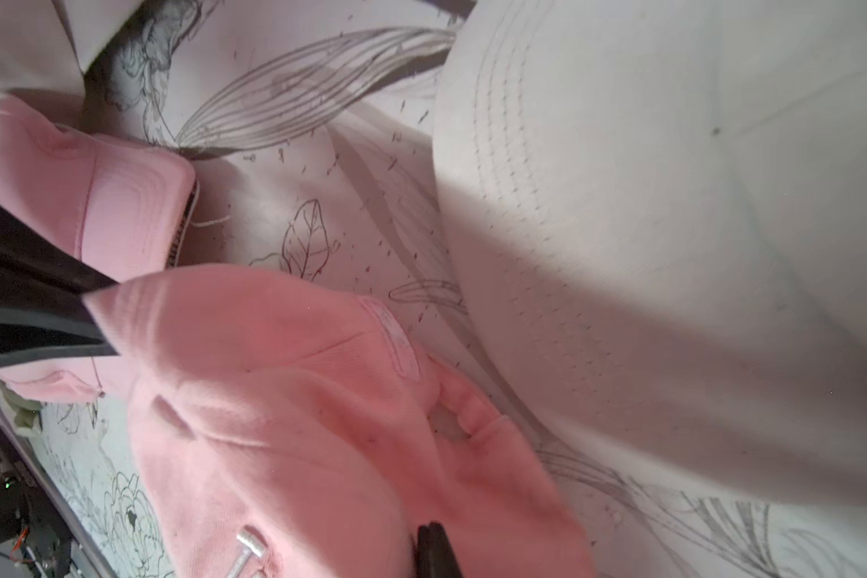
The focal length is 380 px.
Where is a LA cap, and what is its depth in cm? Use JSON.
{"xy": [313, 438], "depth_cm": 8.7}
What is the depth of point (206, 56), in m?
0.203
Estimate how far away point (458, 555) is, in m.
0.100
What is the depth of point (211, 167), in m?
0.211
